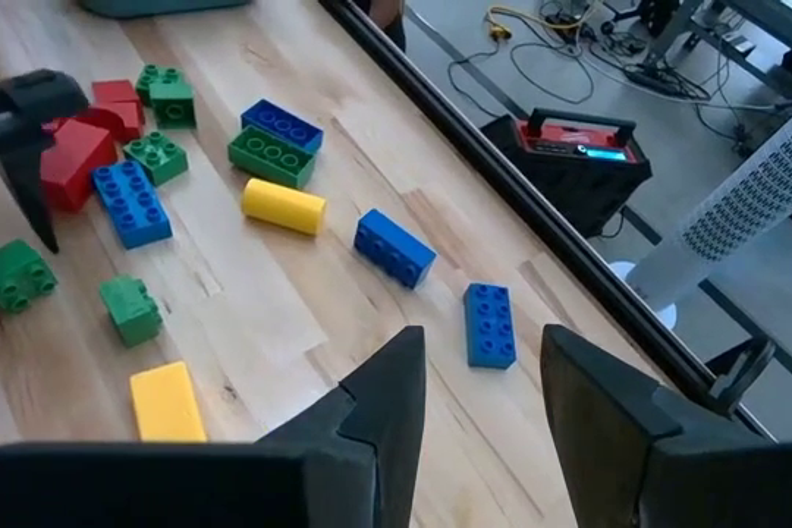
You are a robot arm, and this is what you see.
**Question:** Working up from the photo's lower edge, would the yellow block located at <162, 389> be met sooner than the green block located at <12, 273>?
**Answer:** yes

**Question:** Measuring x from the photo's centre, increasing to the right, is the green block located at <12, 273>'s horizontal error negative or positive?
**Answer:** negative

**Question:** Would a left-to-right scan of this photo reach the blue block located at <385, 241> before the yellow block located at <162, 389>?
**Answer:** no

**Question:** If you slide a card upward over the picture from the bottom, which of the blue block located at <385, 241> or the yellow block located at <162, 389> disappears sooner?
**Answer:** the yellow block

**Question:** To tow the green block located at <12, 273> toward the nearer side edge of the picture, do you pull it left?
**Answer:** yes

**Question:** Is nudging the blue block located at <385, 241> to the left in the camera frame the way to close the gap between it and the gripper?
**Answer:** no

